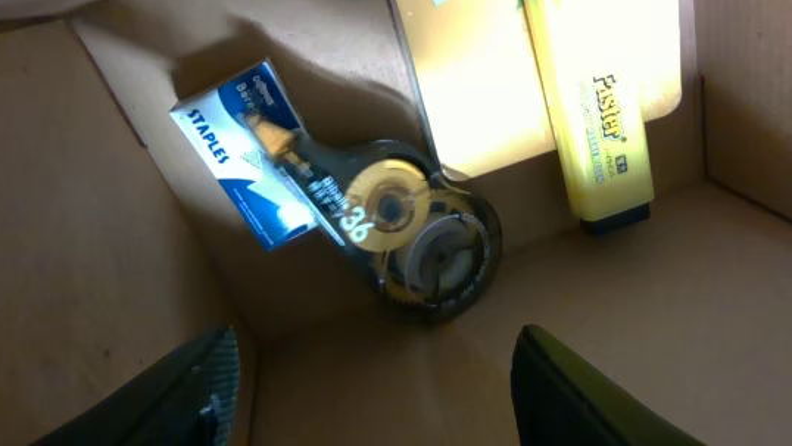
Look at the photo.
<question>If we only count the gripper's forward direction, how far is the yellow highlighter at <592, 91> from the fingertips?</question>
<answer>5.9 cm</answer>
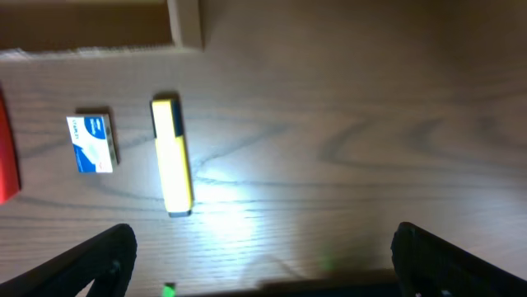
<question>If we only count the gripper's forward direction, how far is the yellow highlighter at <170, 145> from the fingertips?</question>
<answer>14.5 cm</answer>
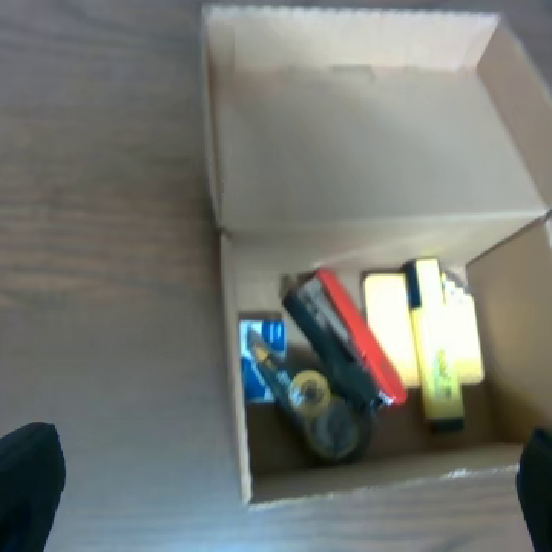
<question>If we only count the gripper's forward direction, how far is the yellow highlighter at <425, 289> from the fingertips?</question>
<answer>23.0 cm</answer>
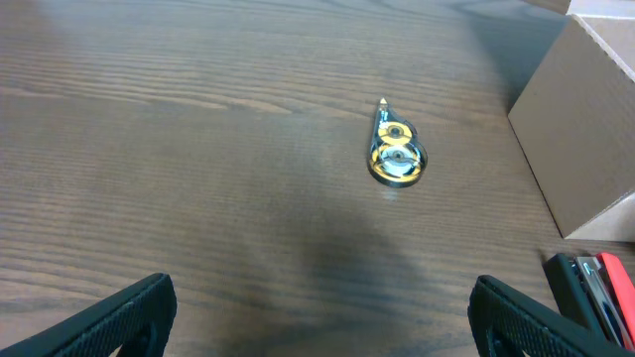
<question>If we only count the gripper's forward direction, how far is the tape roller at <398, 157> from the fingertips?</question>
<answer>16.9 cm</answer>
